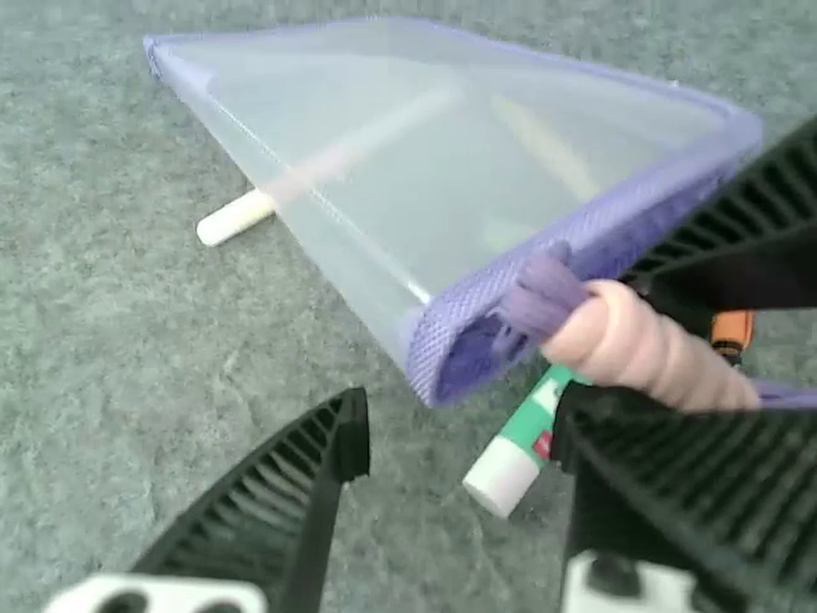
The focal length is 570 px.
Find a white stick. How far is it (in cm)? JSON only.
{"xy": [253, 207], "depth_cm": 23.4}
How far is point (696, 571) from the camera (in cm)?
7.4
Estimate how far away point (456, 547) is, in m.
0.202
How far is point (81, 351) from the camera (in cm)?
21.5
